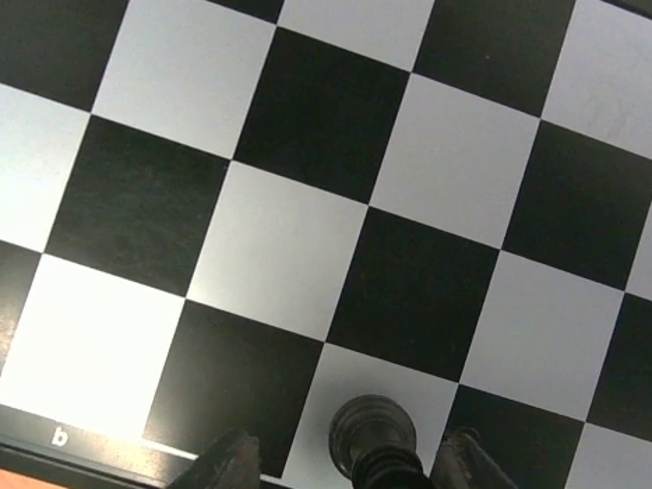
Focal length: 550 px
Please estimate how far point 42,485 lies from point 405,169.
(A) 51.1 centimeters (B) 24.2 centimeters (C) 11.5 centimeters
(C)
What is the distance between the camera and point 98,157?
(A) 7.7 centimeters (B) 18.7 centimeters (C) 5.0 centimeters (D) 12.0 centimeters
(D)
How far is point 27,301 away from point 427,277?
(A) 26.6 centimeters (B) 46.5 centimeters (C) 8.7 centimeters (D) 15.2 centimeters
(C)
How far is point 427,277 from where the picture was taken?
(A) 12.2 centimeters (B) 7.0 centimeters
(A)
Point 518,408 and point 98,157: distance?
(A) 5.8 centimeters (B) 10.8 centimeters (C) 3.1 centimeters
(B)
